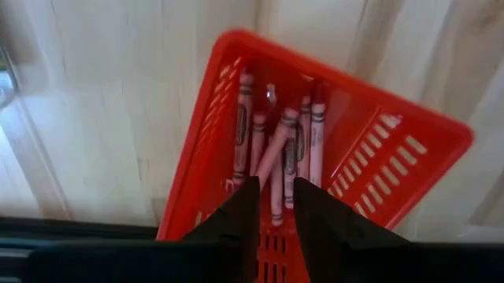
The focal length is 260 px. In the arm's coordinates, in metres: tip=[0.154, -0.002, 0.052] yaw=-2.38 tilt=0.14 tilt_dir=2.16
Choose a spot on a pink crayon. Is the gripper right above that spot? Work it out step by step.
Pink crayon: at (244, 114)
Going straight down, the gripper lands at: (273, 136)
Error right in the picture: about -0.017 m
Error up in the picture: about 0.014 m
Picture right, in the arm's axes = (cos(yaw), sin(yaw)) = (cos(-2.38), sin(-2.38)) = (-0.724, -0.690)
Picture up, in the arm's axes = (-sin(yaw), cos(yaw)) = (0.690, -0.724)
Move = error right * picture right + error up * picture up = -0.017 * (-0.724, -0.690) + 0.014 * (0.690, -0.724) = (0.022, 0.002) m
New position = tip + move = (0.154, -0.002) + (0.022, 0.002) = (0.176, 0.000) m
Length of the move = sqrt(0.022^2 + 0.002^2) = 0.022 m
Lined up (within 0.02 m)? 0.022 >= 0.02, so no
